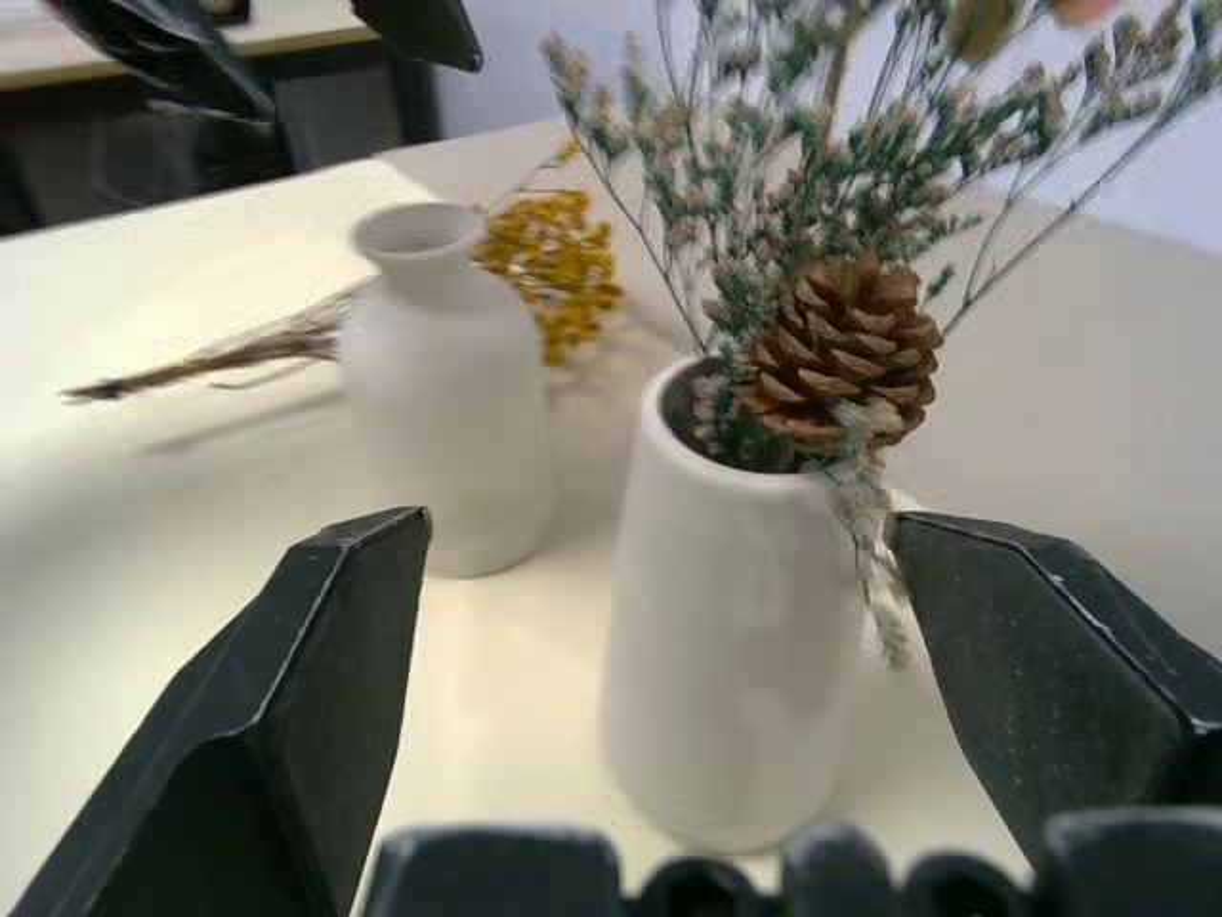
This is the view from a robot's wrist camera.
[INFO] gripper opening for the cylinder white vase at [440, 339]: 7 centimeters.
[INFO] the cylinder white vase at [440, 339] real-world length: 15 centimeters.
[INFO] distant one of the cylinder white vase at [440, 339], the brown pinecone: The cylinder white vase.
